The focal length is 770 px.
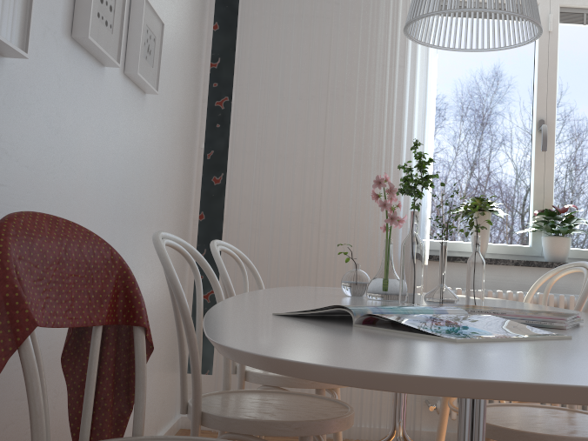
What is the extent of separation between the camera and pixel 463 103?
4.21m

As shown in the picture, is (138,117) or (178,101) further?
(178,101)

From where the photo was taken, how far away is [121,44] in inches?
91.5

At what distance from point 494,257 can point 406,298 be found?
239 cm

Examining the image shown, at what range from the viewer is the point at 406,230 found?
153 inches

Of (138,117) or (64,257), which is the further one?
(138,117)

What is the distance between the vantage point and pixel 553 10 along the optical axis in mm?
4181

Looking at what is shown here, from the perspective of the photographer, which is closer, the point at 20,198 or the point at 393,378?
the point at 393,378

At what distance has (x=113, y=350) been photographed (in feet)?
5.14

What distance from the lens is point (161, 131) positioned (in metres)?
3.13

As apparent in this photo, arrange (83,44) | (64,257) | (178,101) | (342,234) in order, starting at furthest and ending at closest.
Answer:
(342,234) > (178,101) > (83,44) > (64,257)

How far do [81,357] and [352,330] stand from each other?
68cm

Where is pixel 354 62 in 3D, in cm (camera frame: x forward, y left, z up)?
(392, -31, 81)

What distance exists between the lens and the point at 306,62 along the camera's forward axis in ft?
12.9

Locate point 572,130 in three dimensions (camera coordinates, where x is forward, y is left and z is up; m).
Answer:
(4.18, -1.54, 0.49)

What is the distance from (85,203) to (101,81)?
37 centimetres

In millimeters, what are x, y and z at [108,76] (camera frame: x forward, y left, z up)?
(2367, 566, 441)

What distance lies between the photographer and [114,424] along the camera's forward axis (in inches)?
63.4

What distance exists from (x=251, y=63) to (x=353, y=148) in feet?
2.23

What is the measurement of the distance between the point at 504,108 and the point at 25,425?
3128 millimetres

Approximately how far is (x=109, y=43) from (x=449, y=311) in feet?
4.52

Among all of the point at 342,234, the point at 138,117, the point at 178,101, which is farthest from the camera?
the point at 342,234

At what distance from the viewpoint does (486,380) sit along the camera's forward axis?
2.20 feet
